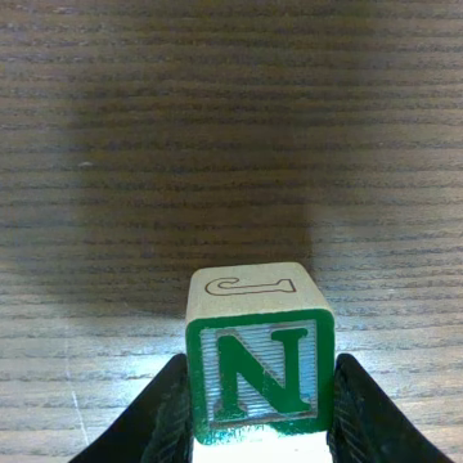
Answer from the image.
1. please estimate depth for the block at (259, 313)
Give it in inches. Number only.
3.2
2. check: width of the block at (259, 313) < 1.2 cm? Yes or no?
No.
